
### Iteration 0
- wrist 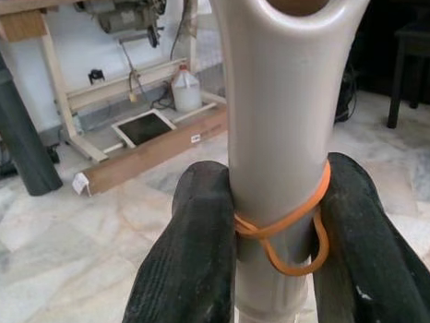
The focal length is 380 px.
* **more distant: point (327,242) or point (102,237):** point (102,237)
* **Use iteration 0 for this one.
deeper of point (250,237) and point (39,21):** point (39,21)

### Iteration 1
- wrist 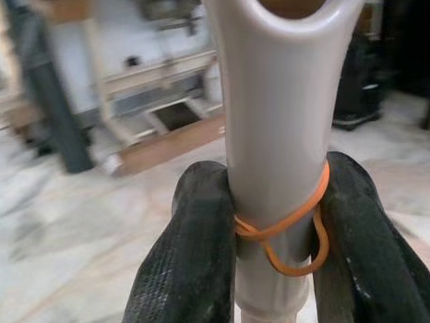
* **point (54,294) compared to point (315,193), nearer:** point (315,193)
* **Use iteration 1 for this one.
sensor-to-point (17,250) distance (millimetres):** 1247
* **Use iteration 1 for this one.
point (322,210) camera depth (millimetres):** 76
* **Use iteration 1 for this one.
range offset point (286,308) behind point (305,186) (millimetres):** 35
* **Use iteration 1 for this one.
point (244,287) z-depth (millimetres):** 92
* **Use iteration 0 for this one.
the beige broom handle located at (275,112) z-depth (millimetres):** 64
